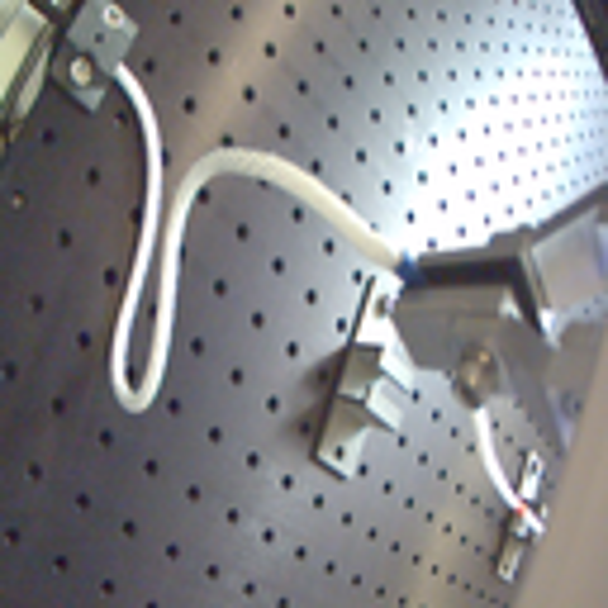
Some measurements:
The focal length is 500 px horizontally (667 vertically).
1. How far does pixel 444,425 lie from the point of view of this shot?
1. 8.2 centimeters
2. 34.0 centimeters
3. 16.7 centimeters
4. 69.2 centimeters
2.
2. Range to pixel 35,520?
1. 8.9 centimeters
2. 18.8 centimeters
2.
3. Taking depth into account, what's the distance between pixel 68,534 and pixel 344,315?
1. 9.9 centimeters
2. 17.1 centimeters
2.
4. Can you estimate how far pixel 135,68 is from pixel 444,425?
1. 26.1 centimeters
2. 67.1 centimeters
3. 41.9 centimeters
1.
